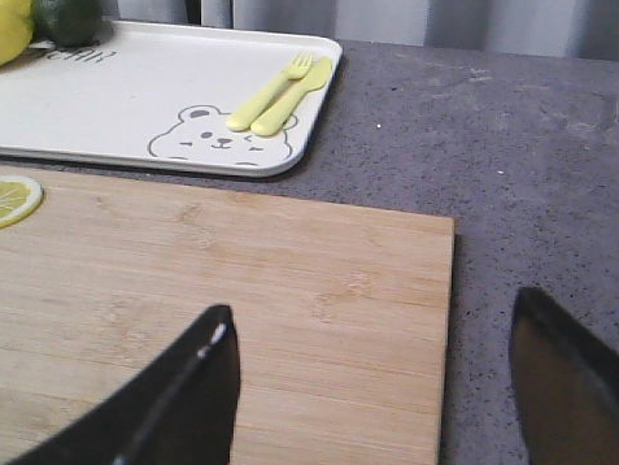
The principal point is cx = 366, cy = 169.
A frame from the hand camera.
so where's the bear drawing relative to the camera? x, y, z please, in millimeters, axes x forward, y right, z down. Answer: 524, -138, -25
